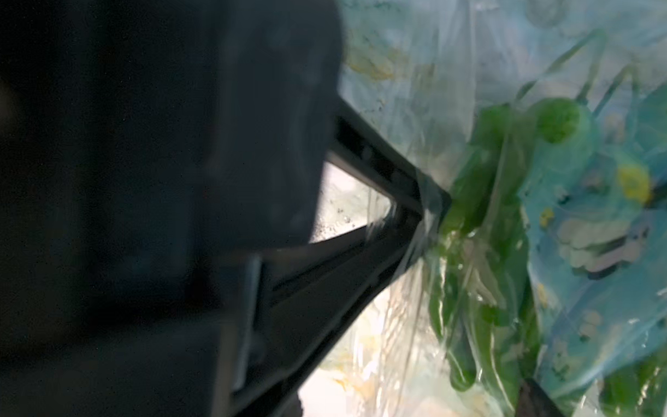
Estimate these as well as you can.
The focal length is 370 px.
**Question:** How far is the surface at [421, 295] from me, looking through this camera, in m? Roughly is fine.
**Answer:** 0.16 m

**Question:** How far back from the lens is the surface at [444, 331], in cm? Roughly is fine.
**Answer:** 12 cm

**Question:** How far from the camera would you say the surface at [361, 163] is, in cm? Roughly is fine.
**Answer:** 8 cm

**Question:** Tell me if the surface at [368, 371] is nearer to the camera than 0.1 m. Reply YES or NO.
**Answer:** NO

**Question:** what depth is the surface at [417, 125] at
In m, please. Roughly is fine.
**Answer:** 0.14 m

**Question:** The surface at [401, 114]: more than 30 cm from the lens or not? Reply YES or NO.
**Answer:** NO

